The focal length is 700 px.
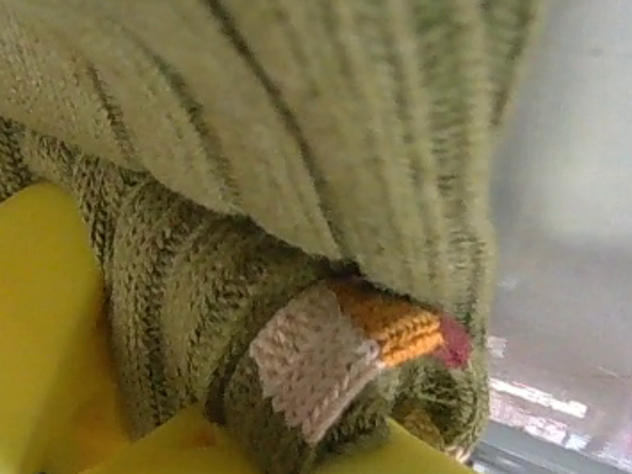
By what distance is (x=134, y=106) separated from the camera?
0.213 feet

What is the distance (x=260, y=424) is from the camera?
7.1 centimetres

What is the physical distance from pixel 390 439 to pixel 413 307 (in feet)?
0.058

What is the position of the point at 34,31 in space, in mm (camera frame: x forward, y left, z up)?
(62, 26, 19)

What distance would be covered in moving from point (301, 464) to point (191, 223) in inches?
1.08

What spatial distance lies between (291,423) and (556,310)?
0.126 feet

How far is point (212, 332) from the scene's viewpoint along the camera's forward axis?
7.3 cm

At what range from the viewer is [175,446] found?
0.079 m

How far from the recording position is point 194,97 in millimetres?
61

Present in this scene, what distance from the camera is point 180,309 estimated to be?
2.94 inches

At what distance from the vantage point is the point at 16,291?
0.260 ft

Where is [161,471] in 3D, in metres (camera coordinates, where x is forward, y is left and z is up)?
(0.073, 0.016, -0.024)

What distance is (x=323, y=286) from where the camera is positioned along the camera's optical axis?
73 millimetres

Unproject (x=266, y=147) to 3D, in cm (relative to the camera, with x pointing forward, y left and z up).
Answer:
(6.3, 0.5, 0.8)

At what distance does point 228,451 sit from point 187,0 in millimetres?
47

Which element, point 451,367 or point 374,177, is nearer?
point 374,177

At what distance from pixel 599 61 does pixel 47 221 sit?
65 mm

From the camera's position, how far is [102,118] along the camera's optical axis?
0.230 feet
